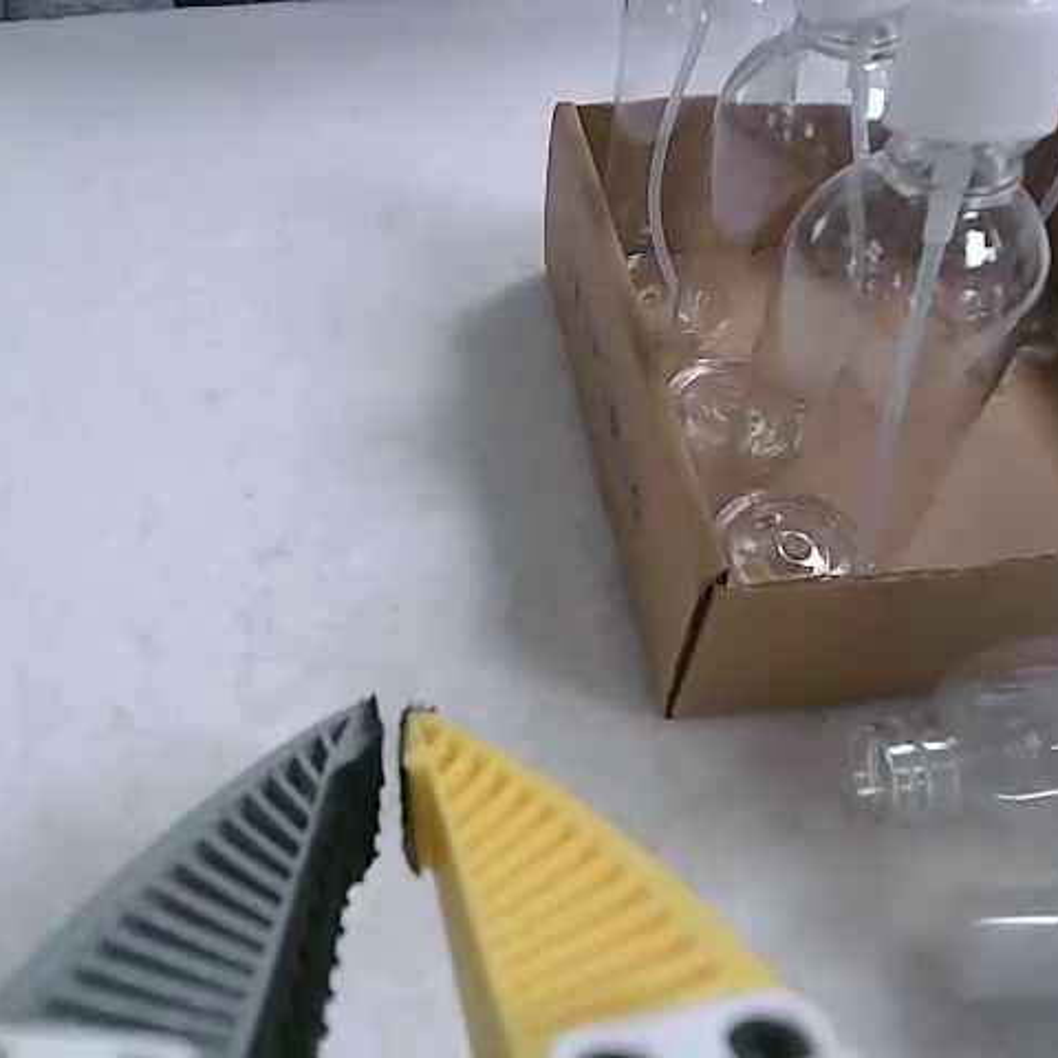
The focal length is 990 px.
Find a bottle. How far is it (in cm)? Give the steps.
Location: (884, 351)
Edge pixels: (785, 254), (1014, 324)
Apparent span = √((1014 - 785)² + (324 - 254)²) = 239 px
Real span ≈ 3.9 cm
Depth = focal length · real span / apparent span = 990 · 3.9 / 239 = 16.2 cm
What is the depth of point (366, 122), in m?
0.34
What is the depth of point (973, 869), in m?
0.19
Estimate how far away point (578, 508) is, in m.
0.24
